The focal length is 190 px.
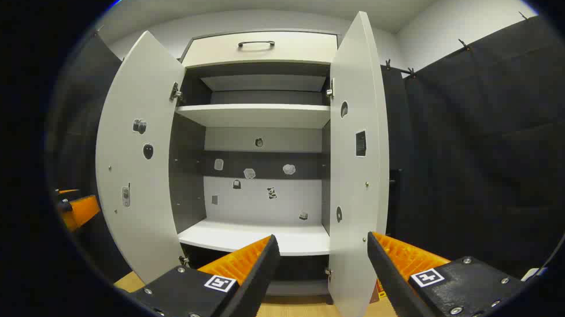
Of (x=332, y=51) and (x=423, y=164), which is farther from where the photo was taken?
(x=423, y=164)

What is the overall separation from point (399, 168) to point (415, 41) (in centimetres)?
166.7

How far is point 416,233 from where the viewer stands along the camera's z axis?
76.4 cm

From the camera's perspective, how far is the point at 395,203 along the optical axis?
796 mm

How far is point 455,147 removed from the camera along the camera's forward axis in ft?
2.044

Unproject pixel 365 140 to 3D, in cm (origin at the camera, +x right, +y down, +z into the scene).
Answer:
(12.4, -3.0, 25.4)

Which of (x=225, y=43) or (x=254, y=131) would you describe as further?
(x=254, y=131)

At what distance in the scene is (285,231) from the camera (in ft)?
2.099

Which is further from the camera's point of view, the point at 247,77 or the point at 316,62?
the point at 247,77

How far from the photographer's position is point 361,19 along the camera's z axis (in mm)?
231

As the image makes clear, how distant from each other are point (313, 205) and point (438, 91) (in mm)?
1009

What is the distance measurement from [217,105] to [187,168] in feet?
0.945

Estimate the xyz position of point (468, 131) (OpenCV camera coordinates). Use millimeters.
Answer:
(898, -142, 539)

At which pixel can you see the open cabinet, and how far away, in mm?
[253,113], 576 mm

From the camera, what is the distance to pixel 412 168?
2.677 ft

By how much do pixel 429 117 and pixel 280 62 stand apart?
0.895 m

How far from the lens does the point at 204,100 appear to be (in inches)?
27.77

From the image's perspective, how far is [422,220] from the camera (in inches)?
29.65
